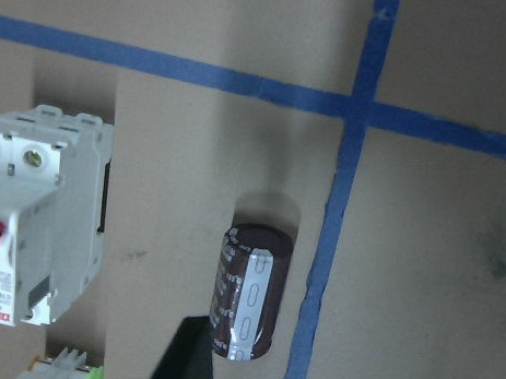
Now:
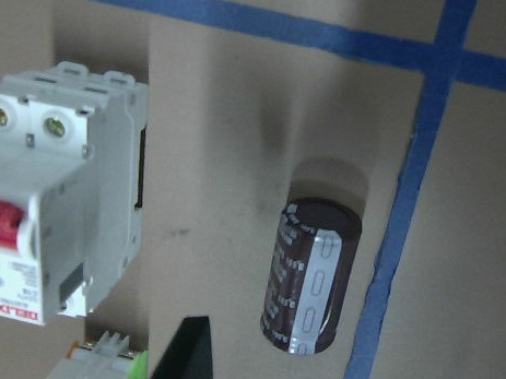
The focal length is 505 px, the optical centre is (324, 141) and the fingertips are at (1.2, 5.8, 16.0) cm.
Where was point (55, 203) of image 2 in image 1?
[30, 221]
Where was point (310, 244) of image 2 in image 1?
[246, 260]
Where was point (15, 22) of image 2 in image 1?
[1, 70]
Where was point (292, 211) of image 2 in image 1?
[233, 233]
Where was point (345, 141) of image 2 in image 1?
[281, 175]
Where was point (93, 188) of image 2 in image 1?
[62, 211]
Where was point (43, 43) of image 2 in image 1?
[24, 88]
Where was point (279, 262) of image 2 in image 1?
[221, 278]
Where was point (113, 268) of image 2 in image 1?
[75, 284]
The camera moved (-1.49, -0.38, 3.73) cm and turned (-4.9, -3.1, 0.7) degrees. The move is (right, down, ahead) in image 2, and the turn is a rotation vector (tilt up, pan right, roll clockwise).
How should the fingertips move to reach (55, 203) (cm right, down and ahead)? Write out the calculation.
Same point in image 1: (30, 221)
Lens distortion: small
Without the rotation = (30, 221) rotated by (4.9, 3.1, -0.7) degrees = (69, 179)
Disparity in y = 179 − 203 = -24 px
Pixels from centre = 179 − 141 = 38 px
Depth = (focal length × move down − pixels from centre × move ahead) / disparity = (505 × (-0.38) − 38 × 3.73) / (-24) = (-191.9 − 141.74) / (-24) = -333.64 / (-24) = 13.9 cm
Right of the camera = (x − centre x) × depth / focal length = (55 − 324) × 13.9 / 505 = -7.4 cm
Down from the camera = (y − centre y) × depth / focal length = (203 − 141) × 13.9 / 505 = 1.7 cm
From the fingertips = (right, down, depth) − fingertips = (-7.4, 1.7, 13.9) − (1.2, 5.8, 16.0) = (-8.6, -4.1, -2.1) cm
Would closing now pinch that exact spot? no
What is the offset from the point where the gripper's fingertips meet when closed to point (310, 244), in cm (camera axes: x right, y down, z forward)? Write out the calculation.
Same point in image 1: (246, 260)
Lens distortion: small
Without the rotation = (246, 260) rotated by (4.9, 3.1, -0.7) degrees = (276, 215)
Disparity in x = 276 − 310 = -34 px
Pixels from centre = 276 − 324 = -48 px
Depth = (focal length × move right − pixels from centre × move ahead) / disparity = (505 × (-1.49) − (-48) × 3.73) / (-34) = (-752.45 − (-179.04)) / (-34) = -573.41 / (-34) = 16.9 cm
Right of the camera = (x − centre x) × depth / focal length = (310 − 324) × 16.9 / 505 = -0.5 cm
Down from the camera = (y − centre y) × depth / focal length = (244 − 141) × 16.9 / 505 = 3.4 cm
From the fingertips = (right, down, depth) − fingertips = (-0.5, 3.4, 16.9) − (1.2, 5.8, 16.0) = (-1.7, -2.4, 0.9) cm
Would closing now pinch that exact spot? no
